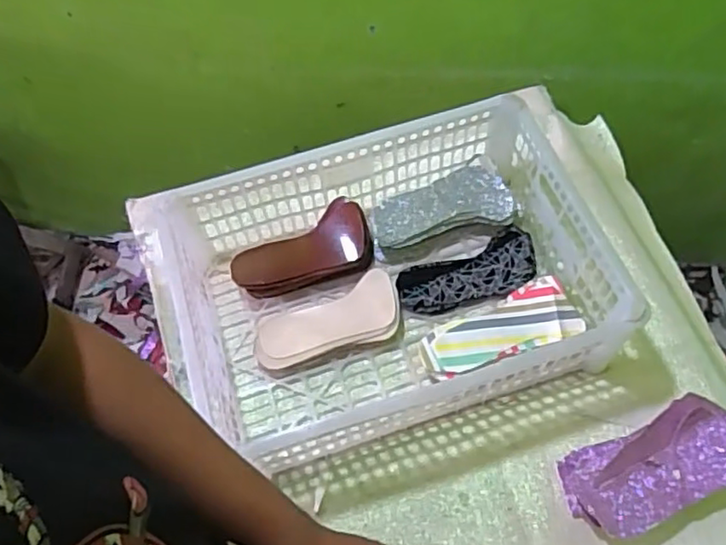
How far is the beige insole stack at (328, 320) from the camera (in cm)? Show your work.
Edge pixels: (256, 359), (398, 295)
Real span ≈ 18.5 cm
Apparent span = √((398 - 256)² + (359 - 295)²) = 156 px
Focal length ≈ 640 px
Depth = focal length × real span / apparent span = 640 × 18.5 / 156 = 75.9 cm
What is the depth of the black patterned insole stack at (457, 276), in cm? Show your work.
Edge pixels: (401, 304), (534, 251)
Real span ≈ 17.6 cm
Apparent span = √((534 - 401)² + (304 - 251)²) = 143 px
Depth = focal length × real span / apparent span = 640 × 17.6 / 143 = 78.8 cm
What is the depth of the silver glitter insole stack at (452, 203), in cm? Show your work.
Edge pixels: (375, 255), (510, 190)
Real span ≈ 18.8 cm
Apparent span = √((510 - 375)² + (255 - 190)²) = 150 px
Depth = focal length × real span / apparent span = 640 × 18.8 / 150 = 80.2 cm
